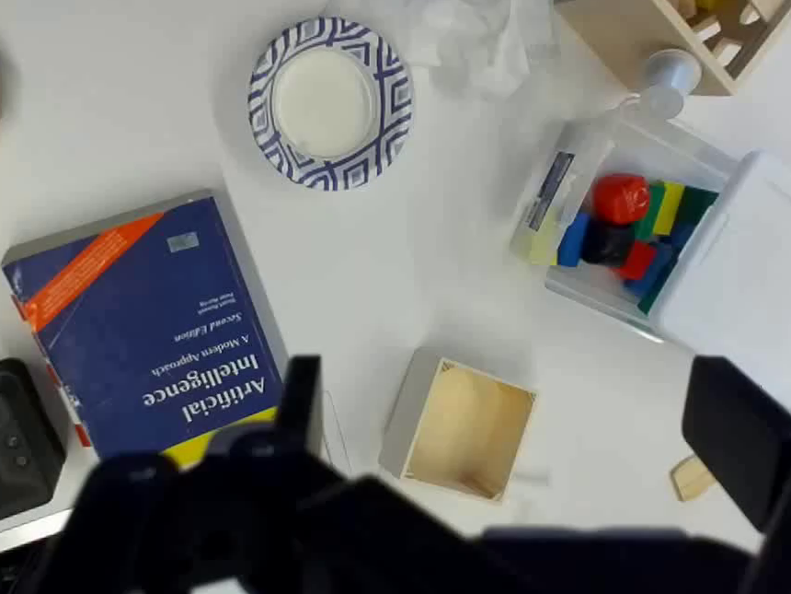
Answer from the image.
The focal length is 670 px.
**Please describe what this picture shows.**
The picture shows a white surface viewed from above, holding a blue textbook on artificial intelligence, a patterned plate with a round white item on it, an open wooden box, and a clear container of colourful blocks, with dark gripper parts visible at the edges.

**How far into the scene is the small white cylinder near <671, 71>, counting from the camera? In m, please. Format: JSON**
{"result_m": 0.581}

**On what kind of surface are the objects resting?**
A plain white tabletop.

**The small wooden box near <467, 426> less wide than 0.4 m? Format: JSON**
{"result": true}

